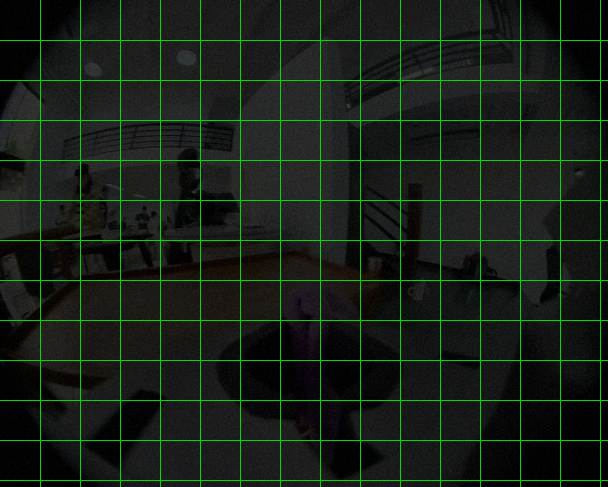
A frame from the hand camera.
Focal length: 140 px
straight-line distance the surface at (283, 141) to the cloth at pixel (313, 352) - 43.5 inches
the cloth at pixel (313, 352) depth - 3.3 inches
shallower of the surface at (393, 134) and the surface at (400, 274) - the surface at (400, 274)
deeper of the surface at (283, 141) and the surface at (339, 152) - the surface at (283, 141)
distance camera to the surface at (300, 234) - 30.1 inches
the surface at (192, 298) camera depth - 6.4 inches
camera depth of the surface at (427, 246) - 88.6 inches
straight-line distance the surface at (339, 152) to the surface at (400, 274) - 64.2 inches
